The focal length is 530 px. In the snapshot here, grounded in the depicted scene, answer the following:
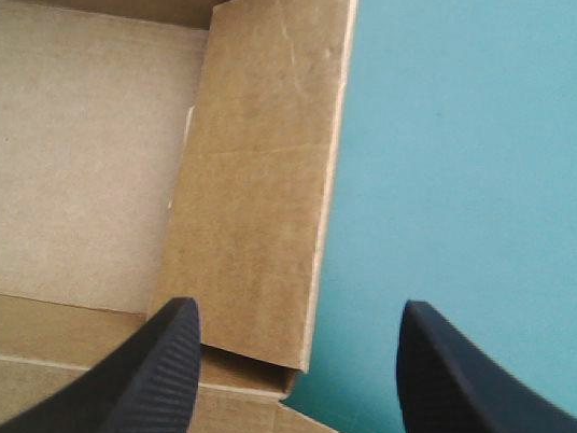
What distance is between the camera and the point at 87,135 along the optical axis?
0.312 metres

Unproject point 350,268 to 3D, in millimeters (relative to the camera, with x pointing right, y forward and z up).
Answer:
(35, 304, -30)

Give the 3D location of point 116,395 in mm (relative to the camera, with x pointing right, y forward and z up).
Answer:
(-25, 80, -26)

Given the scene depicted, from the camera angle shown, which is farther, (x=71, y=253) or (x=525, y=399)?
(x=71, y=253)

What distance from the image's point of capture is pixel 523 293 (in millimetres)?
301

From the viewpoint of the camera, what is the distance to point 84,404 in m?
0.078

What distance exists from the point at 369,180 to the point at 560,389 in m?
0.153

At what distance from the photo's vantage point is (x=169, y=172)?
1.021 feet

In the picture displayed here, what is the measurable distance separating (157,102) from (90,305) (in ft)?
0.401

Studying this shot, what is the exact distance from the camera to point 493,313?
29.9 cm

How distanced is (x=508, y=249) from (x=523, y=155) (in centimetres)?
5.6

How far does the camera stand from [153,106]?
1.038ft

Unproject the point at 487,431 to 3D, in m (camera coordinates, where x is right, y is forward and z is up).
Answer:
(0.027, 0.074, -0.029)

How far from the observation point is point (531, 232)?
12.00 inches

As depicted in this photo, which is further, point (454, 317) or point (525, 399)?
point (454, 317)

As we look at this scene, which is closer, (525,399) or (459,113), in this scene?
(525,399)

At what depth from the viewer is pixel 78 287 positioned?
0.300 meters

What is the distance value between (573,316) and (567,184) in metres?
0.074

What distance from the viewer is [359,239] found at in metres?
0.307

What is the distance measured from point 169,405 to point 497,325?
24.4 cm

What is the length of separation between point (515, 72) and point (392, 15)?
82mm
